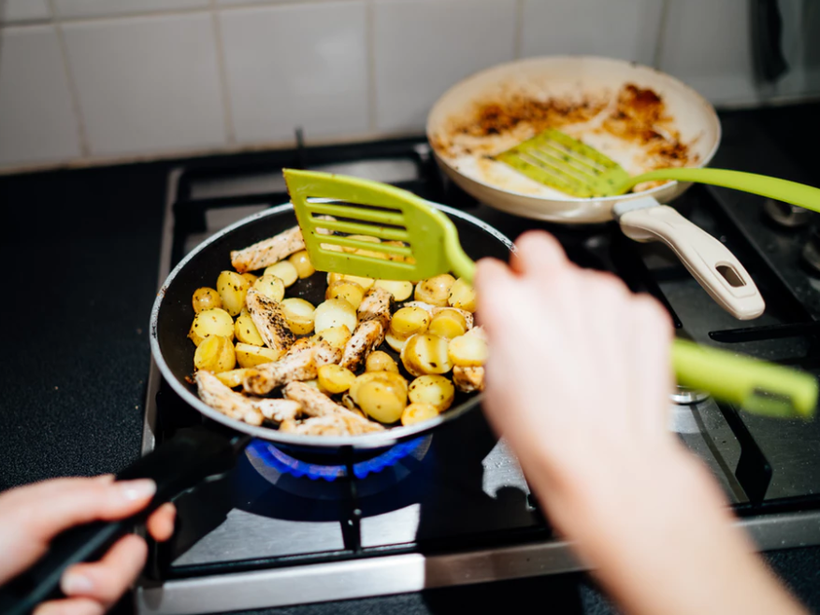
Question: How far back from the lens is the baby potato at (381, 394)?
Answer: 64.6cm

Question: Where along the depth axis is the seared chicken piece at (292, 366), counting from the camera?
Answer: 68.0cm

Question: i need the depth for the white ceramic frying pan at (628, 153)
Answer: 87.8cm

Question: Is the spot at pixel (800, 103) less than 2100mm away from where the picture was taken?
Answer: yep

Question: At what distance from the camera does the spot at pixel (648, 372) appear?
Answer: 50.8cm

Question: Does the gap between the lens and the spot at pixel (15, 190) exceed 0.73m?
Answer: yep

